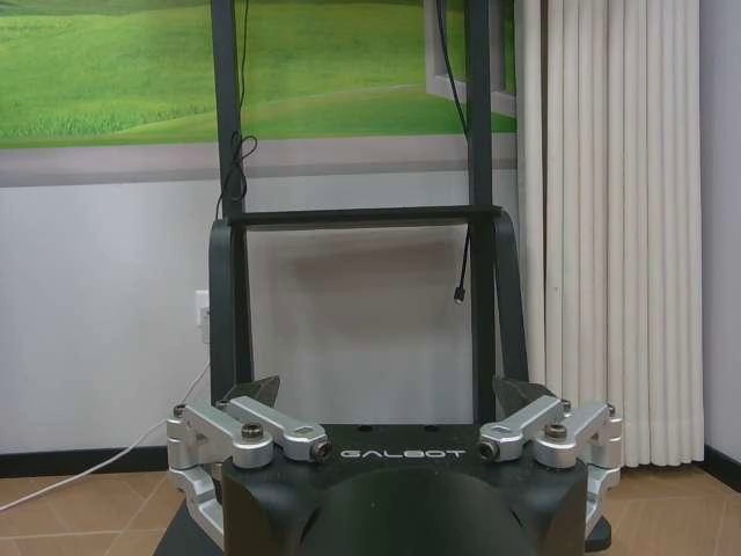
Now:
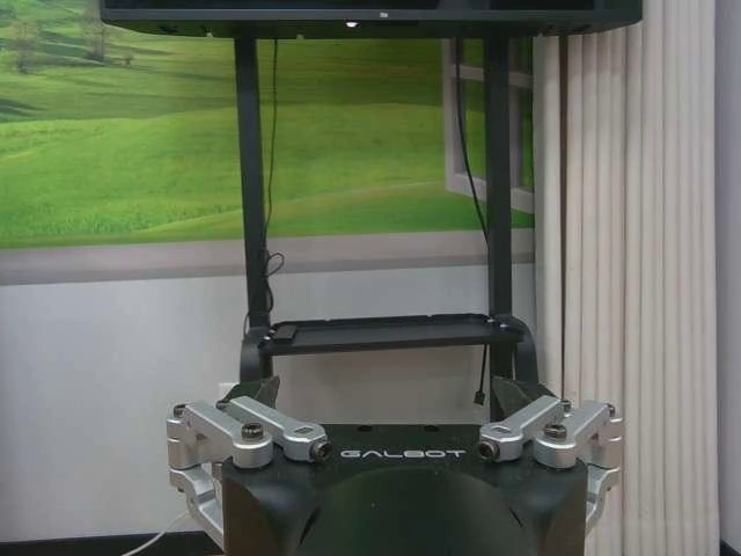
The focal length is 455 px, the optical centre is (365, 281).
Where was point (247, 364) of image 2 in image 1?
[216, 244]
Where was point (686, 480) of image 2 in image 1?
[670, 380]
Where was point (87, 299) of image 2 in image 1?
[59, 203]
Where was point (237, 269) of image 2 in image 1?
[212, 173]
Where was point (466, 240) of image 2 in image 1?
[447, 144]
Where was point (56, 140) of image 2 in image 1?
[25, 36]
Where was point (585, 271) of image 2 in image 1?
[566, 163]
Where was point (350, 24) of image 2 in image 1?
out of view
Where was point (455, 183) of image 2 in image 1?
[436, 86]
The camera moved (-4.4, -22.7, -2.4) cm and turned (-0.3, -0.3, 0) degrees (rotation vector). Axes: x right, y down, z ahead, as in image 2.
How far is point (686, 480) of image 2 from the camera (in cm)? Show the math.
Match in image 1: (670, 380)
Lens distortion: small
With the camera's turn undone = (670, 380) rotated by (0.3, 0.3, 0) degrees = (673, 378)
Parallax in y = 378 - 480 = -102 px
Pixels from centre = 378 - 281 = 97 px
Depth = (focal length * move down - pixels from centre * move ahead) / parallax = (455 * (-22.7) - 97 * (-2.4)) / (-102) = (-10328.5 - (-232.8)) / (-102) = -10095.7 / (-102) = 99.0 cm
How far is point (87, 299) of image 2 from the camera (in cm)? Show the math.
Match in image 1: (59, 203)
Lens distortion: small
With the camera's turn undone = (59, 203) rotated by (0.3, 0.3, 0) degrees = (62, 201)
Parallax in y = 201 - 299 = -98 px
Pixels from centre = 201 - 281 = -80 px
Depth = (focal length * move down - pixels from centre * move ahead) / parallax = (455 * (-22.7) - (-80) * (-2.4)) / (-98) = (-10328.5 - 192) / (-98) = -10520.5 / (-98) = 107.4 cm
